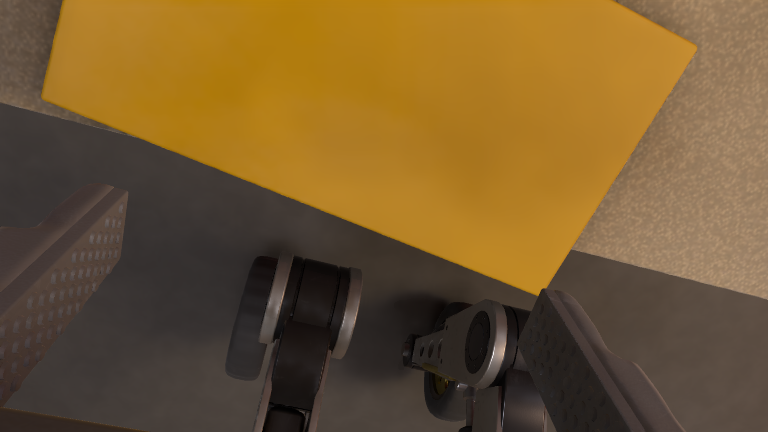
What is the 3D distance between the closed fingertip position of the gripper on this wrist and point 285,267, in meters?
0.431

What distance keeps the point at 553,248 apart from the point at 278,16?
5.77 inches

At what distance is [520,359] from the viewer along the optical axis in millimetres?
596

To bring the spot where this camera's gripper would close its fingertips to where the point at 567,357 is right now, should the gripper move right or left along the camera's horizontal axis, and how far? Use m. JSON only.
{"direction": "right", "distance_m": 0.056}

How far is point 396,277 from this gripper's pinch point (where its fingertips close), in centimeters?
92.2

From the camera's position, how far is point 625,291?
1103mm

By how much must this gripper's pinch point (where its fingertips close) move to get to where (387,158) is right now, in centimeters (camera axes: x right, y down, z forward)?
(1.3, -3.8, 7.3)

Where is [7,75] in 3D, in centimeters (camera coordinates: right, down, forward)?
(-15.2, -5.7, 22.7)

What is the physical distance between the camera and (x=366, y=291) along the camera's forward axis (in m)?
1.076

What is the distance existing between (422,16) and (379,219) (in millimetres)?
81

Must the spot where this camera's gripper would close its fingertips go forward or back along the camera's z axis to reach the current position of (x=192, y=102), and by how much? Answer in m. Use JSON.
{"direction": "forward", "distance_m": 0.061}

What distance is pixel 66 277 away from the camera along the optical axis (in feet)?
0.356

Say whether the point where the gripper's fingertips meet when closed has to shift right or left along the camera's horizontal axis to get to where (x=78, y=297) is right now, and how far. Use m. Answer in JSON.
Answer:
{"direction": "left", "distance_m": 0.053}

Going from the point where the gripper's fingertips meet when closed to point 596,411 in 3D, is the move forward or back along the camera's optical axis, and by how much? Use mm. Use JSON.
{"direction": "back", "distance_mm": 32}

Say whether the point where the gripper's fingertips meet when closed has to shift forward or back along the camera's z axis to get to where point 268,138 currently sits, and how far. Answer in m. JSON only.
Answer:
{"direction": "forward", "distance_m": 0.068}

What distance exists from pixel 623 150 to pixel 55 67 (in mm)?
220

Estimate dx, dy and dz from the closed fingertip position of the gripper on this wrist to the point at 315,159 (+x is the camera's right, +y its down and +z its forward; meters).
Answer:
(-0.015, -0.038, 0.072)

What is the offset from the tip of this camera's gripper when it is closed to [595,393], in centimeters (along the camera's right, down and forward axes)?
(5.8, 2.3, -3.0)

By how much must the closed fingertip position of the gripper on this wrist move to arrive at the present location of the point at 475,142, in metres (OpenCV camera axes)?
(0.048, -0.045, 0.072)

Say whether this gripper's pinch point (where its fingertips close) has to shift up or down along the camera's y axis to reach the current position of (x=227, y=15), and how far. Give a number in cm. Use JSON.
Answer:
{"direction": "up", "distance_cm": 8.7}
